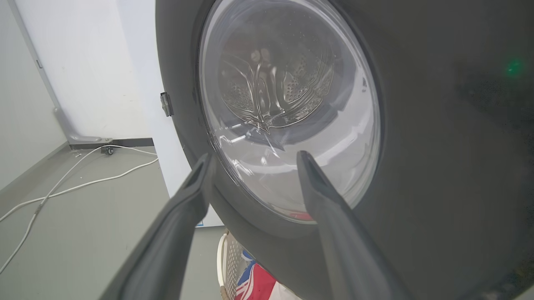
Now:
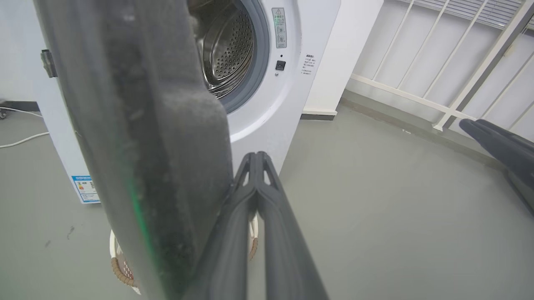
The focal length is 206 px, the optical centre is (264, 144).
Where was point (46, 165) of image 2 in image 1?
[147, 192]
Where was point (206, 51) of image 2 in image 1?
[279, 80]
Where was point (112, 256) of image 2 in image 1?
[221, 284]
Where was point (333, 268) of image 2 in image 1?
out of view
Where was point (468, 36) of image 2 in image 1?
out of view
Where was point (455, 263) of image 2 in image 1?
out of view
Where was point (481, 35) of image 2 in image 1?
out of view
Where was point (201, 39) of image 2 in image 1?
[273, 68]
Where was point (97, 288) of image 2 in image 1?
out of view
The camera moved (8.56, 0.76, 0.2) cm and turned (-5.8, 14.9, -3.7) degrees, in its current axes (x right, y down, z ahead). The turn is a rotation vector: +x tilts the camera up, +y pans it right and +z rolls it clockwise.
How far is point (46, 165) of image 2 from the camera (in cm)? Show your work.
Same point in image 1: (147, 192)
Lens distortion: too large to triangulate
Depth by eye ≈ 68.6 cm
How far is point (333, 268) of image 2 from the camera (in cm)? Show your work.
Same point in image 1: out of view, so can't triangulate
Depth by eye ≈ 60.8 cm
